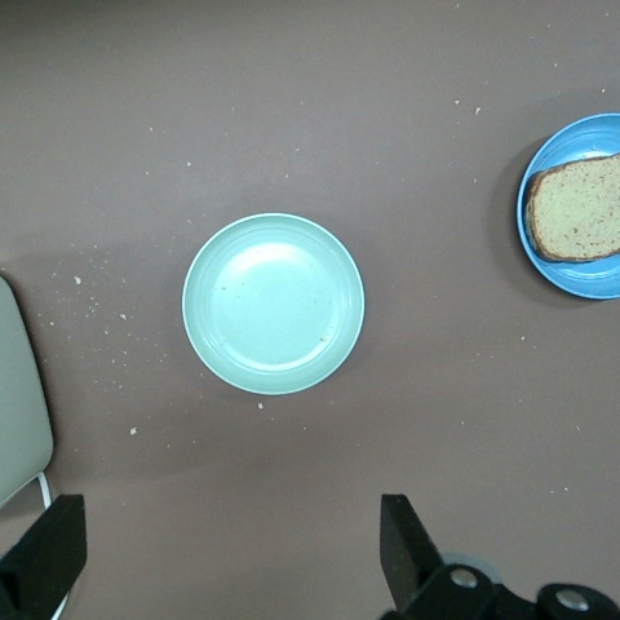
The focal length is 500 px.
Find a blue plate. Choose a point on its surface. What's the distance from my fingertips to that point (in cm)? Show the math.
Where the fingertips would meet: pixel (234, 504), depth ≈ 16.4 cm
Blue plate: pixel (602, 134), depth ≈ 54.2 cm
Forward = object depth - fingertip depth = 54.2 - 16.4 = 37.8 cm
Right of the fingertips ≈ 37.8 cm
Down from the fingertips ≈ -26.0 cm
Total distance = √(forward² + right² + down²) = √(37.8² + 37.8² + (-26.0)²) = 59.4 cm
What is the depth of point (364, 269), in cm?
56.3
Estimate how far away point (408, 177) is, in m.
0.553
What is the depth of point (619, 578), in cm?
60.0
